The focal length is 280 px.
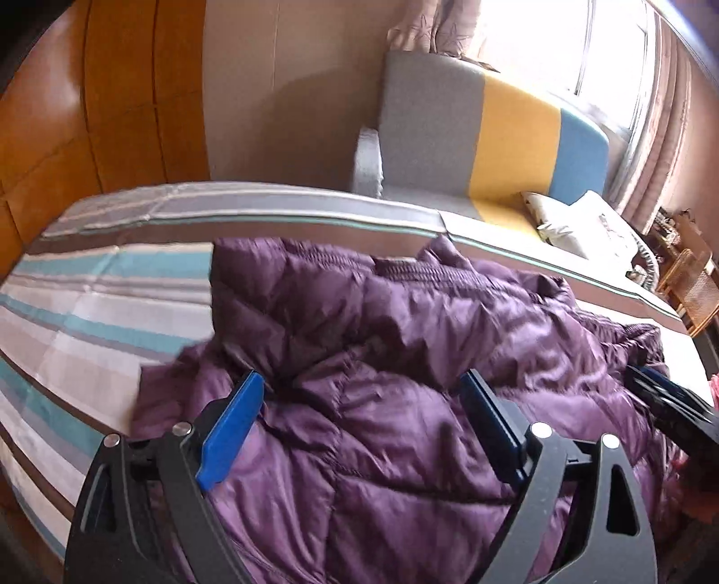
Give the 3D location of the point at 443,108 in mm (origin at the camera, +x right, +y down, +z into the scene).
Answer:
(299, -676, 768)

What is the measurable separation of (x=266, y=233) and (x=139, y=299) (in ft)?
0.520

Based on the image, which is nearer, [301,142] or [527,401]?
[527,401]

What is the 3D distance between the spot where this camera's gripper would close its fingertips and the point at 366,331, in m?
0.023

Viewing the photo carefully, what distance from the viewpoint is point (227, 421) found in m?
0.076

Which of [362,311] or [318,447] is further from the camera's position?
[362,311]

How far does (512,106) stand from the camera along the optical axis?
28.45 inches

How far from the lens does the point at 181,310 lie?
209mm

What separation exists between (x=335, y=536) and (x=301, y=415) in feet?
0.215

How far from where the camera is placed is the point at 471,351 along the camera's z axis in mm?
144

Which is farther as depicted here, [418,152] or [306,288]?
[418,152]

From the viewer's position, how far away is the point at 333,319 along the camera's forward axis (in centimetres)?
13.9

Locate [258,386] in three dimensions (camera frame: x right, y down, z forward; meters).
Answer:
(-0.041, 0.036, 0.105)

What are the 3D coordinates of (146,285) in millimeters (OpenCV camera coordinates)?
(-221, -16, 224)

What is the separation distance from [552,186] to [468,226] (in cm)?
93.2

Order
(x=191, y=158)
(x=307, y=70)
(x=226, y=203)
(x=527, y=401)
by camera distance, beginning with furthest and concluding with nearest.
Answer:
(x=191, y=158), (x=307, y=70), (x=226, y=203), (x=527, y=401)

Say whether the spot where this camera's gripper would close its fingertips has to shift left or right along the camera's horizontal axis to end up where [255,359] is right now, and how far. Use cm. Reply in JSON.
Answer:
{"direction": "left", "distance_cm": 5.4}

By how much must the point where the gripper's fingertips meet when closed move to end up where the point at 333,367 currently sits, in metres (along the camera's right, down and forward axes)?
(-0.013, -0.001, 0.008)

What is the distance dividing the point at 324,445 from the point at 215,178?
1638 millimetres

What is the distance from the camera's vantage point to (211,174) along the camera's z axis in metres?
1.297

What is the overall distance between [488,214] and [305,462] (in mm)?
952

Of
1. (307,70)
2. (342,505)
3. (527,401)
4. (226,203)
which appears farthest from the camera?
(307,70)

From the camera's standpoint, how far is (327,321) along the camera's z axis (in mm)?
139

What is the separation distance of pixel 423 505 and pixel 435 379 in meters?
0.067

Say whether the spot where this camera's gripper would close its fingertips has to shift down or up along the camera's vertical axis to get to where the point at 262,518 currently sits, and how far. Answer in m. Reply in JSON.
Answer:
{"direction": "down", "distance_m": 0.064}

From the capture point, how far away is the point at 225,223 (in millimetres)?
298

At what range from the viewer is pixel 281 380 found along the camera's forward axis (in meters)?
0.141
